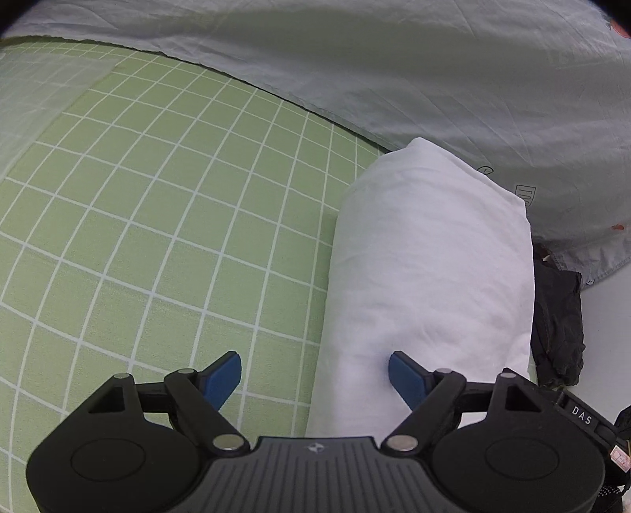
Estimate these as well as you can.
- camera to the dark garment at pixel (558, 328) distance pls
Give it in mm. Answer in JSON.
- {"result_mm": 398}
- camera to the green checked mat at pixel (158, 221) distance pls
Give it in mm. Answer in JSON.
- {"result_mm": 194}
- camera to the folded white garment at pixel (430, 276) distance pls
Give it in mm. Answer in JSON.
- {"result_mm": 169}
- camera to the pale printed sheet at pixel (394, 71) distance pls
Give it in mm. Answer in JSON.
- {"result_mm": 296}
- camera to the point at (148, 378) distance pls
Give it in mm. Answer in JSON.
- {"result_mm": 154}
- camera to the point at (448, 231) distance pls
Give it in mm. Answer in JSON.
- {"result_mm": 179}
